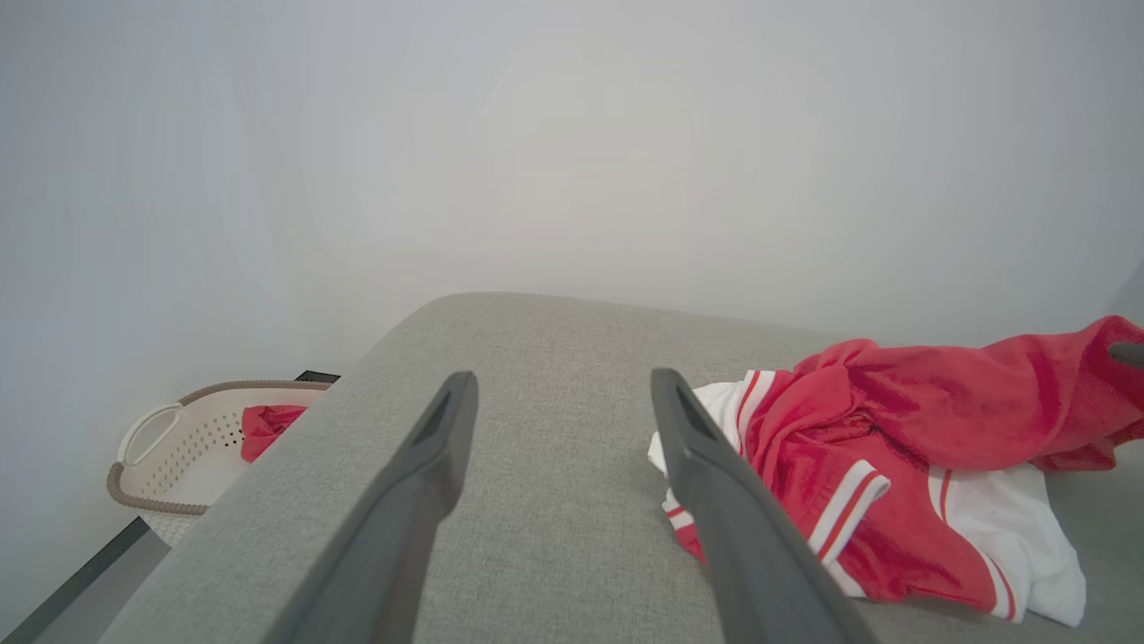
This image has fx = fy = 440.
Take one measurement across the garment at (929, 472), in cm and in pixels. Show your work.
Actual size: about 13.7 cm
Edge pixels: (917, 346), (941, 598)
Apparent size = sqrt((941 - 917)^2 + (598 - 346)^2) = 253 px
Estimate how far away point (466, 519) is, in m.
0.258
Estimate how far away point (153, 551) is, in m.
0.584
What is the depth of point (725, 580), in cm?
6.4
